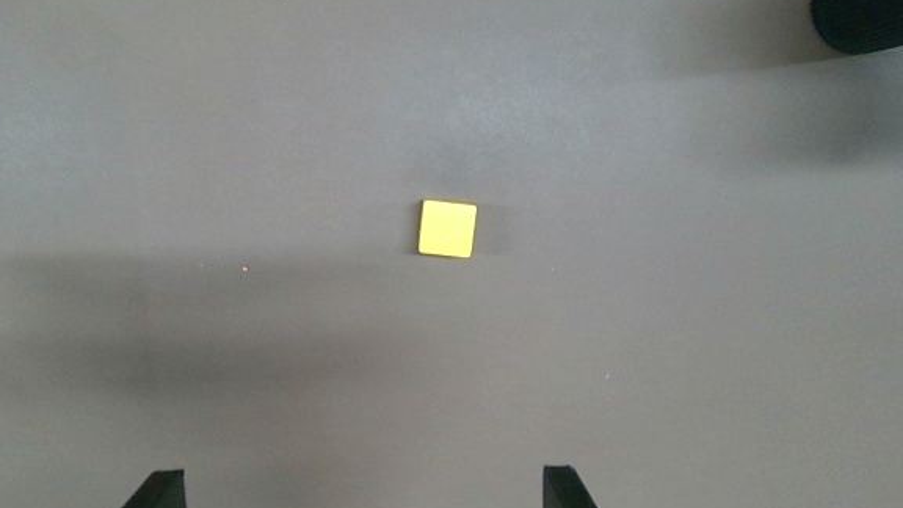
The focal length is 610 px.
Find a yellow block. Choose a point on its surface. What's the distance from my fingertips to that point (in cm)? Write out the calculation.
Where the fingertips would meet: at (365, 478), depth ≈ 16.4 cm
Yellow block: at (449, 223), depth ≈ 57.6 cm
Forward = object depth - fingertip depth = 57.6 - 16.4 = 41.2 cm
Right of the fingertips ≈ 5.2 cm
Down from the fingertips ≈ -9.3 cm
Straight-line distance = sqrt(forward^2 + right^2 + down^2) = sqrt(41.2^2 + 5.2^2 + (-9.3)^2) = 42.6 cm
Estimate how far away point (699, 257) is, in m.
0.61
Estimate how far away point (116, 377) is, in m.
0.65
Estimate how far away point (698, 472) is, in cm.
64.8
